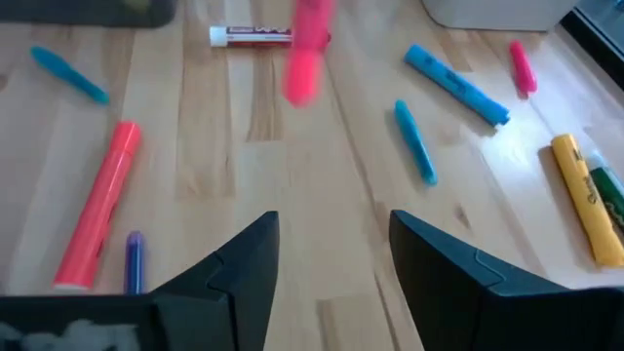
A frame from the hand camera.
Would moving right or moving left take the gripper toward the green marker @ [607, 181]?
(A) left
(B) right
B
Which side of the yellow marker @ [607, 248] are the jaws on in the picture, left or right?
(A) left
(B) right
A
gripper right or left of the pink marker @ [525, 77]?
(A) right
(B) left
B
